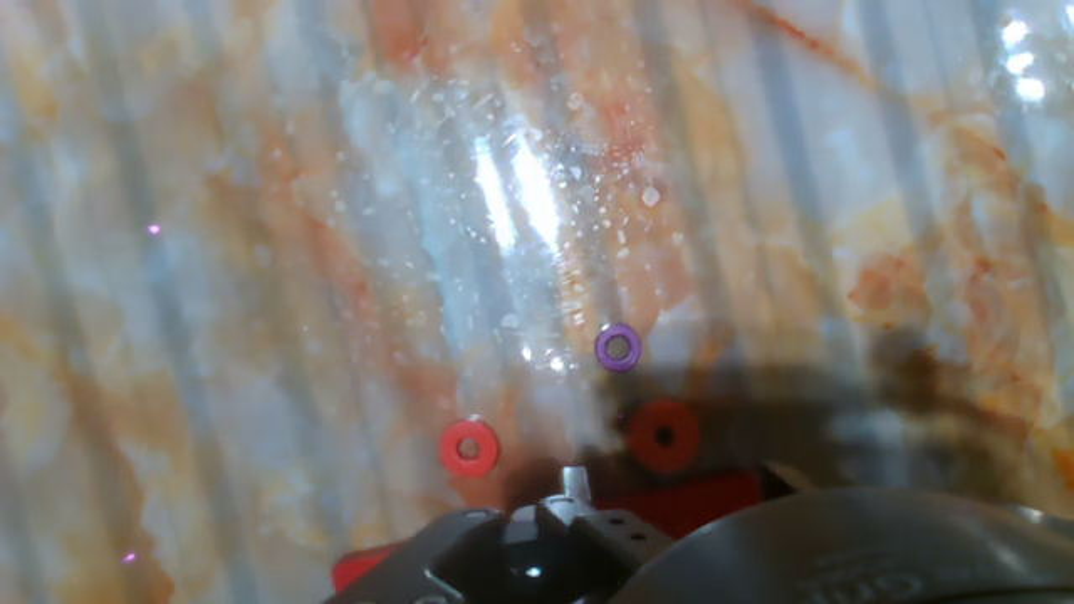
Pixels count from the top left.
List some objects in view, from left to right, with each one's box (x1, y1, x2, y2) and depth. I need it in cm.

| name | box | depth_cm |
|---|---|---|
| red ring | [440, 419, 498, 478] | 32.2 |
| red ring | [628, 399, 700, 475] | 32.2 |

